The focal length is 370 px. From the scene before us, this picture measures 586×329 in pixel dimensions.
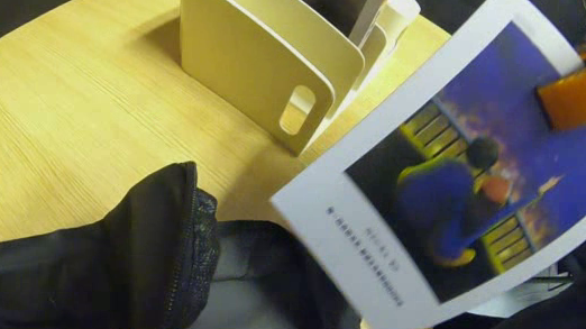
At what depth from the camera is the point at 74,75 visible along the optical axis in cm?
41.4

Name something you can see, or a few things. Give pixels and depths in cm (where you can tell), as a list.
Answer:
- wooden table (34, 126): 35.8 cm
- blue book (466, 165)
- schoolbag (56, 294): 23.8 cm
- white bookshelf (258, 53): 36.6 cm

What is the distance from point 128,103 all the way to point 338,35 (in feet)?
0.910

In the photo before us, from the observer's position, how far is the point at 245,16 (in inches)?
13.18

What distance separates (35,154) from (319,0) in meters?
0.409

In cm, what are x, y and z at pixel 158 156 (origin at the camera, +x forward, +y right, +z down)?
(39.4, -15.4, -1.2)

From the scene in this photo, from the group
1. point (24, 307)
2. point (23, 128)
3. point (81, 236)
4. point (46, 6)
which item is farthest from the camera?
point (46, 6)

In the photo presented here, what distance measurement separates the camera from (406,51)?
0.698 m

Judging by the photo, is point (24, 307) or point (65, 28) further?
point (65, 28)

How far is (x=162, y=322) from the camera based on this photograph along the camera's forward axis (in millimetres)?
114

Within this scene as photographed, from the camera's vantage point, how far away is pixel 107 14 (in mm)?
488

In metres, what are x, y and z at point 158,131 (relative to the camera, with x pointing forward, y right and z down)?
(0.411, -0.159, -0.047)

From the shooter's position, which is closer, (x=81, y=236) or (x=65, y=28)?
(x=81, y=236)

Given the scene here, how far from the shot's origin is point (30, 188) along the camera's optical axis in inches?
12.62

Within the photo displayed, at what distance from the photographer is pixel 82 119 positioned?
0.385 meters

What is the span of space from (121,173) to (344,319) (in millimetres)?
305

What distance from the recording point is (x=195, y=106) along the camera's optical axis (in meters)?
0.447

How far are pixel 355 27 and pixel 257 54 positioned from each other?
0.139 m
